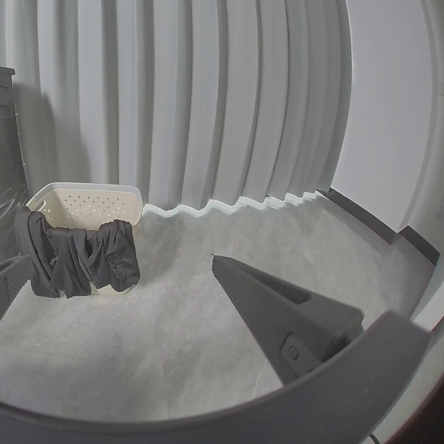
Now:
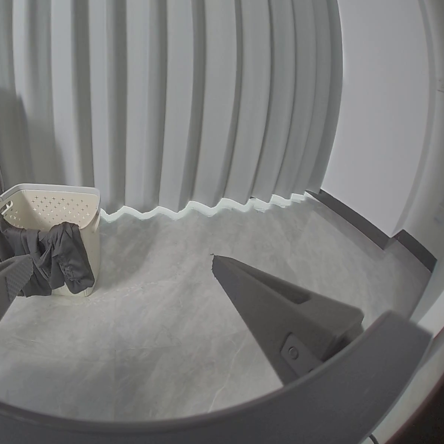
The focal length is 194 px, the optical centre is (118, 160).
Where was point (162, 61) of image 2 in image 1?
[189, 63]
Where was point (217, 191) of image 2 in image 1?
[237, 190]
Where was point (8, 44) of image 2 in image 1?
[33, 41]
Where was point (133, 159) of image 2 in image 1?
[159, 158]
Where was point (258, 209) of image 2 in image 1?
[273, 207]
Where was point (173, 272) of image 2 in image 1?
[203, 267]
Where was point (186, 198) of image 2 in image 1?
[207, 196]
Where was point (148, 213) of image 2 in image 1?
[171, 211]
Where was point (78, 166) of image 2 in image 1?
[106, 165]
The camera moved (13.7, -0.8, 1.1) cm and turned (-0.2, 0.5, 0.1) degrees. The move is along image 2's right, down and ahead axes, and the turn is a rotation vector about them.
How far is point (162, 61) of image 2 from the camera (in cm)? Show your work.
In image 1: (189, 63)
Lens distortion: too large to triangulate
Depth by eye: about 88.8 cm
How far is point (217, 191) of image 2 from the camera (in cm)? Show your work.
In image 1: (237, 190)
Lens distortion: too large to triangulate
Depth by eye: about 110.9 cm
